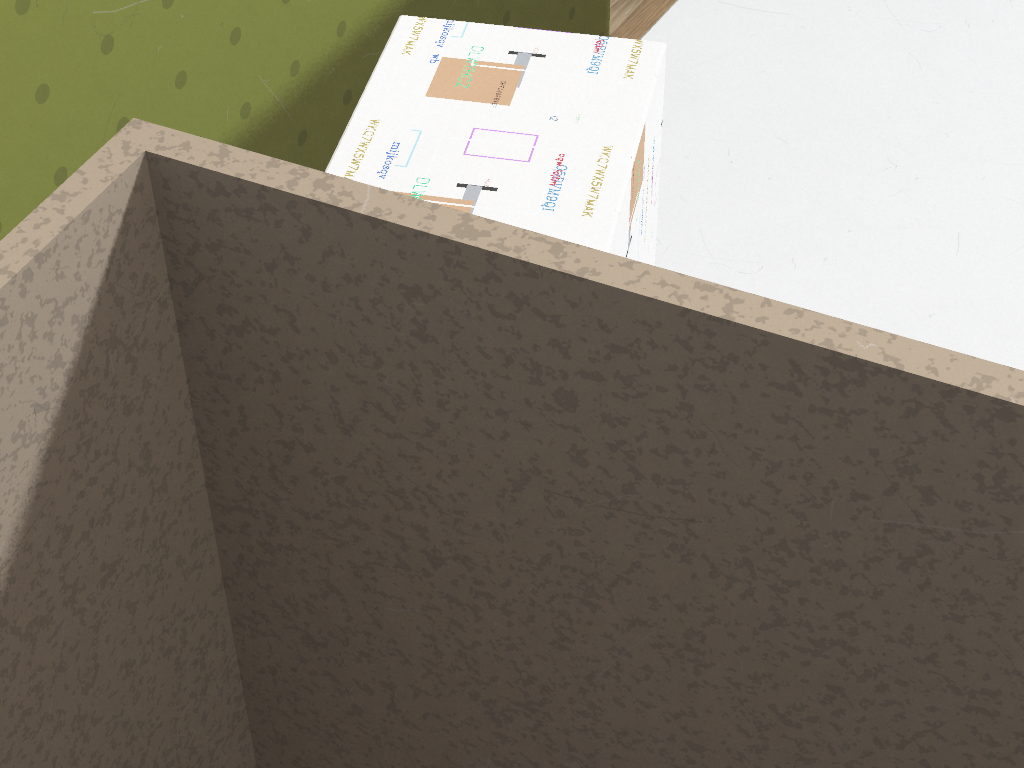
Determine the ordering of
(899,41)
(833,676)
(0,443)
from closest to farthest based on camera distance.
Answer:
1. (0,443)
2. (833,676)
3. (899,41)

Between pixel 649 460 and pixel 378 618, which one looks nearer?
pixel 649 460

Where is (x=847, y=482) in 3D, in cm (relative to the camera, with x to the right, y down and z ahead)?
(5.7, 1.7, 31.2)

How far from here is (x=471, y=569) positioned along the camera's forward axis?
374 millimetres

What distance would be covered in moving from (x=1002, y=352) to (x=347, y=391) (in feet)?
1.089

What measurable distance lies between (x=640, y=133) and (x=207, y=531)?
129 mm

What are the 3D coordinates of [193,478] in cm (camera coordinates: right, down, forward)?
(-6.8, 2.0, 39.1)

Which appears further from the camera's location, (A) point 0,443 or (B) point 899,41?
(B) point 899,41

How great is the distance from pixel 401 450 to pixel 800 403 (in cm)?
8.9

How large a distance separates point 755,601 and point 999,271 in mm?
346

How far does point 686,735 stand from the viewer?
1.239ft

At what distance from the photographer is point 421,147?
1.274 feet

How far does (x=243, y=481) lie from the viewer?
0.390 m

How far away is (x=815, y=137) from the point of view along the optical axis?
0.714 m

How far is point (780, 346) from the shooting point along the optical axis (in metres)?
0.299

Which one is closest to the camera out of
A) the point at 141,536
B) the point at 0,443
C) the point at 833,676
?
the point at 0,443

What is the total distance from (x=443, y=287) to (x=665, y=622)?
0.083m

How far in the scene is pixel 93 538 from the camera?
1.180 feet

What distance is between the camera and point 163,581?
1.285ft

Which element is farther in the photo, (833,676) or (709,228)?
(709,228)

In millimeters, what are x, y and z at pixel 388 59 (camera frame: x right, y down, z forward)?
(-28, -73, 413)

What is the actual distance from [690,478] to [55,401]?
11.6 centimetres

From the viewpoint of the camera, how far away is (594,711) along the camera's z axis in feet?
1.268
